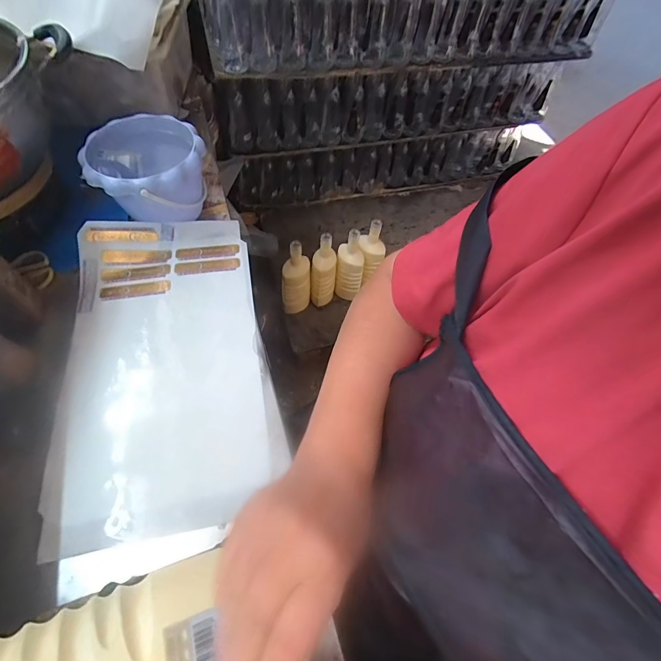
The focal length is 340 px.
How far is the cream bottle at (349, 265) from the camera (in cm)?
102.7
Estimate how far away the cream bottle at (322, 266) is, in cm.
102.8
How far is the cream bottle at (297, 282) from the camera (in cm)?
100.3
